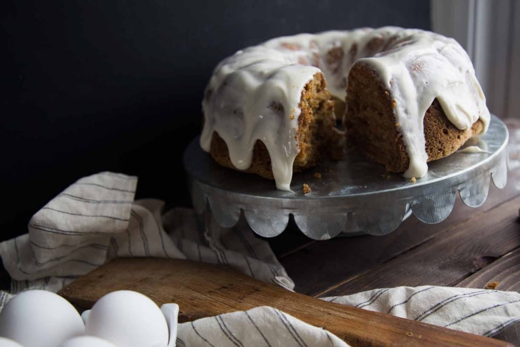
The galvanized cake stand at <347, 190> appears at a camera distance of 30.7 inches.
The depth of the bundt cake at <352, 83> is 34.3 inches.
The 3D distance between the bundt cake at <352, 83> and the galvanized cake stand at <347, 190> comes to 5.5 inches.
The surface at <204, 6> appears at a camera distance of 39.1 inches.
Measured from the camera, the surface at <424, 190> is 30.5 inches away.
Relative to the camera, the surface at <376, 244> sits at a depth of 34.3 inches.
